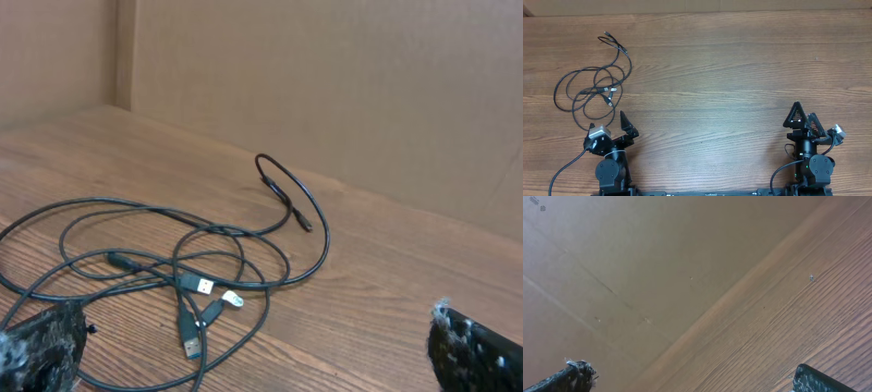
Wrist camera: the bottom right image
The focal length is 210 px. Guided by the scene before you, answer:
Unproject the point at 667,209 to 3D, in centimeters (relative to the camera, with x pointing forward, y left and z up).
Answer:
(56.3, 8.1, 23.1)

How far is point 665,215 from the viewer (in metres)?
0.57

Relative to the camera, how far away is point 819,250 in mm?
441

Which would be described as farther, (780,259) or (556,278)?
(556,278)

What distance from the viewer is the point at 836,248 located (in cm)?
40.1

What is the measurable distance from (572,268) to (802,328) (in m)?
0.59

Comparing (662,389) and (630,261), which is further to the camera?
(630,261)

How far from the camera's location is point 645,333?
0.66m

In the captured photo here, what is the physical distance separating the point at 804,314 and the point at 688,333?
1.219 feet

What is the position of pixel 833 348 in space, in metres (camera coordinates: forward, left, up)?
(0.259, -0.174, -0.069)

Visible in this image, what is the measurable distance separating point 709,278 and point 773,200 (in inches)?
11.27

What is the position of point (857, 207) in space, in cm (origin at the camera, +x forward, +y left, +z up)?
(44.8, -34.7, 18.8)

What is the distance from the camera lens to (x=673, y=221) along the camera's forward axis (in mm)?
574

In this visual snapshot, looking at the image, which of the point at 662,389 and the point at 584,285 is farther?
the point at 584,285

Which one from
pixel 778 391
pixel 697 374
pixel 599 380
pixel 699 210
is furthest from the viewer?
pixel 599 380

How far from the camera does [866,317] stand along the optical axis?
0.842ft

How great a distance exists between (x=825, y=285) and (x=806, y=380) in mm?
323

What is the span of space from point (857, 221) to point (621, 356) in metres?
0.72

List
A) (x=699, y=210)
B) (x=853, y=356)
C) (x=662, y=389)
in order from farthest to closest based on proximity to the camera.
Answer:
(x=699, y=210), (x=662, y=389), (x=853, y=356)

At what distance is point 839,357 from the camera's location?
9.64 inches

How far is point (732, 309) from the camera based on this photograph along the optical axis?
0.54 m

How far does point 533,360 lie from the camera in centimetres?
63.8

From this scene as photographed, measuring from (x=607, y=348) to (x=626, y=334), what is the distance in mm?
82
